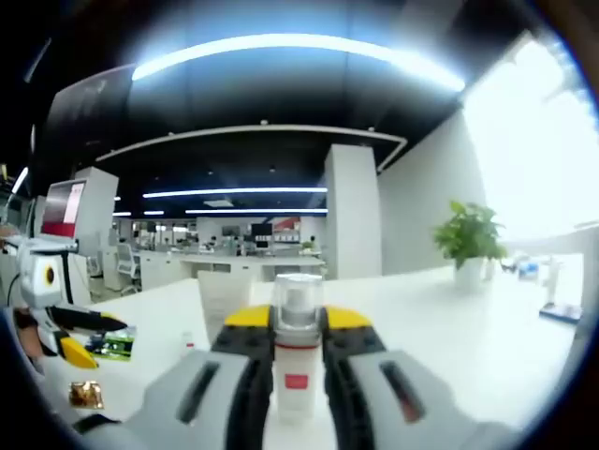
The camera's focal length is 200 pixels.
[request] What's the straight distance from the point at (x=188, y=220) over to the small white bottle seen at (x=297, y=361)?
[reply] 541.6 centimeters
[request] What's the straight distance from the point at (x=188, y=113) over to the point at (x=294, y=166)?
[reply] 246.2 centimeters
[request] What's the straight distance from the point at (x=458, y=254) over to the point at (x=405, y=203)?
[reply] 304.0 centimeters
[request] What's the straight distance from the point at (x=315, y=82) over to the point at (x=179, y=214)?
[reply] 465.2 centimeters
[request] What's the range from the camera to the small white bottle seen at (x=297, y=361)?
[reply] 9.3 centimeters
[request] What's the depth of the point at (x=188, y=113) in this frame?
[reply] 225.8 centimeters
